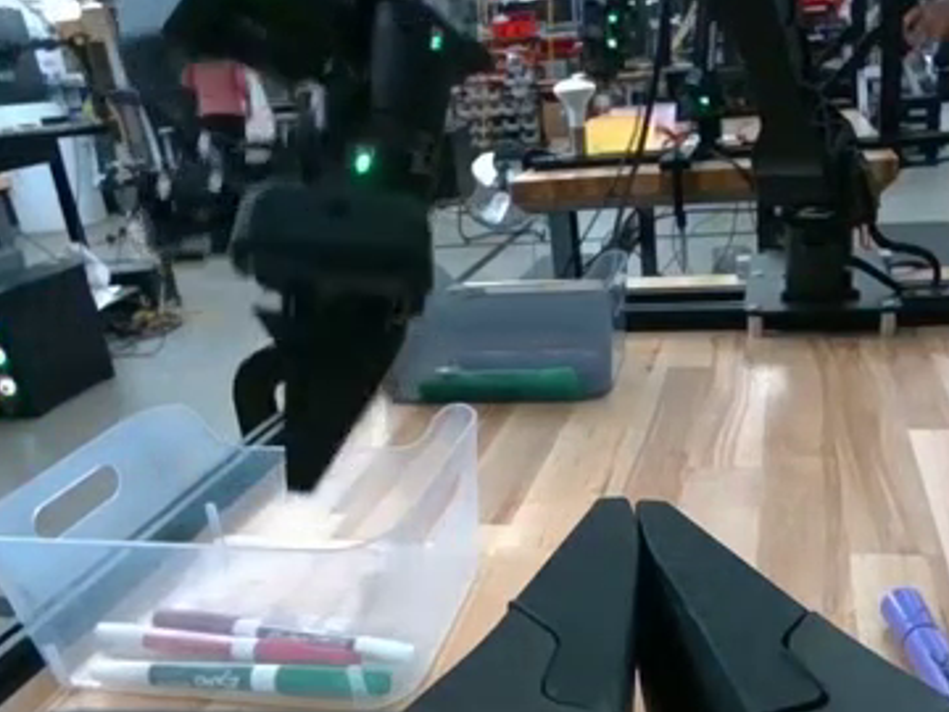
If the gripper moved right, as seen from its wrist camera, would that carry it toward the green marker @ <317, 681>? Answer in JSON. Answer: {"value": "no"}
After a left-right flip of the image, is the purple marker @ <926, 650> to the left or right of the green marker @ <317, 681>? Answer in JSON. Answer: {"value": "left"}
